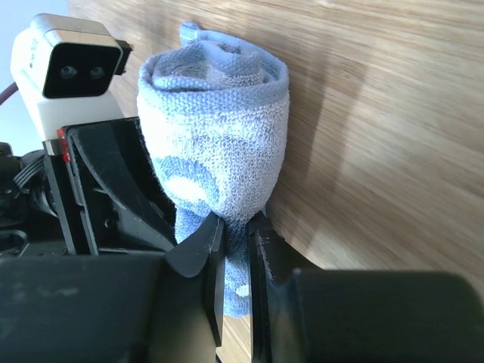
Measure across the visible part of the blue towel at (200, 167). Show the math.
Actual size: about 4.9 cm
Edges: (153, 164), (277, 174)
Apparent size = sqrt((277 - 153)^2 + (174 - 164)^2) = 124 px
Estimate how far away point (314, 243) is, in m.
0.14
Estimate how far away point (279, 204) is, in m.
0.15
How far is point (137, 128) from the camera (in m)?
0.19
